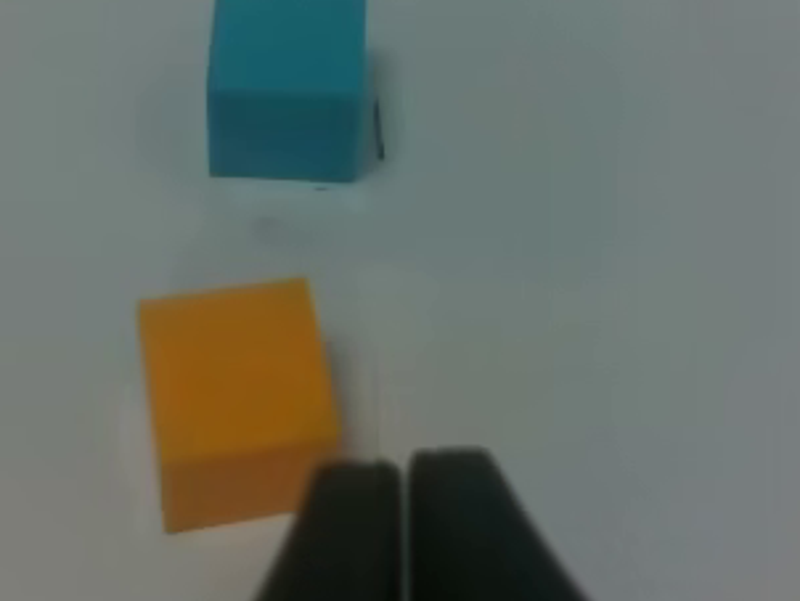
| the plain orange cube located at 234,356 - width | 4 centimeters |
